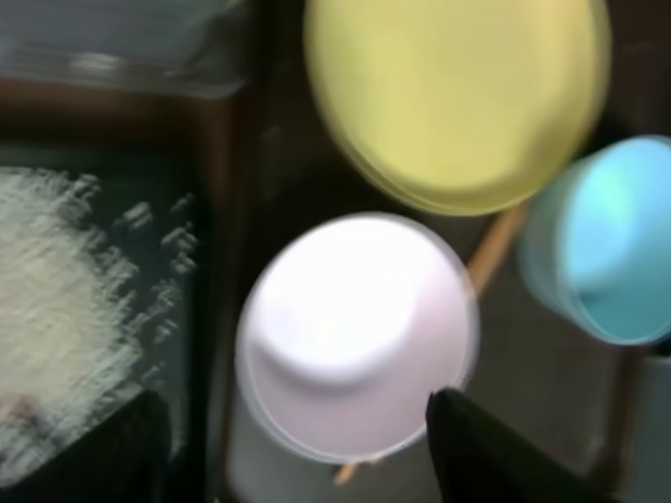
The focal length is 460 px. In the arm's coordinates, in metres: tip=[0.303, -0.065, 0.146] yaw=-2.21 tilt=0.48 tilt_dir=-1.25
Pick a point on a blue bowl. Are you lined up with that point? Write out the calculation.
Blue bowl: pixel (622, 235)
Spot straight below the gripper: (210, 297)
Offset right in the picture: about 0.275 m
Offset up in the picture: about 0.035 m
Picture right, in the arm's axes = (cos(yaw), sin(yaw)) = (cos(-2.21), sin(-2.21)) = (-0.597, -0.803)
Picture up, in the arm's axes = (-sin(yaw), cos(yaw)) = (0.803, -0.597)
Move = offset right * picture right + offset up * picture up = 0.275 * (-0.597, -0.803) + 0.035 * (0.803, -0.597) = (-0.136, -0.242) m
Goal = tip + move = (0.303, -0.065) + (-0.136, -0.242) = (0.167, -0.307) m
Distance to move = sqrt((-0.136)^2 + (-0.242)^2) = 0.278 m
Lined up (within 0.02 m)? 0.278 >= 0.02, so no
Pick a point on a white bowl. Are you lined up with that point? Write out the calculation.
White bowl: pixel (358, 334)
Spot straight below the gripper: (210, 297)
Offset right in the picture: about 0.084 m
Offset up in the picture: about -0.025 m
Picture right, in the arm's axes = (cos(yaw), sin(yaw)) = (cos(-2.21), sin(-2.21)) = (-0.597, -0.803)
Picture up, in the arm's axes = (-sin(yaw), cos(yaw)) = (0.803, -0.597)
Move = offset right * picture right + offset up * picture up = 0.084 * (-0.597, -0.803) + (-0.025) * (0.803, -0.597) = (-0.070, -0.053) m
Goal = tip + move = (0.303, -0.065) + (-0.070, -0.053) = (0.233, -0.118) m
Distance to move = sqrt((-0.070)^2 + (-0.053)^2) = 0.088 m
Lined up (within 0.02 m)? 0.088 >= 0.02, so no
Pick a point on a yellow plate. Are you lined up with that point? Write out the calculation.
Yellow plate: pixel (457, 83)
Spot straight below the gripper: (210, 297)
Offset right in the picture: about 0.143 m
Offset up in the picture: about 0.124 m
Picture right, in the arm's axes = (cos(yaw), sin(yaw)) = (cos(-2.21), sin(-2.21)) = (-0.597, -0.803)
Picture up, in the arm's axes = (-sin(yaw), cos(yaw)) = (0.803, -0.597)
Move = offset right * picture right + offset up * picture up = 0.143 * (-0.597, -0.803) + 0.124 * (0.803, -0.597) = (0.014, -0.189) m
Goal = tip + move = (0.303, -0.065) + (0.014, -0.189) = (0.317, -0.254) m
Distance to move = sqrt(0.014^2 + (-0.189)^2) = 0.190 m
Lined up (within 0.02 m)? 0.190 >= 0.02, so no
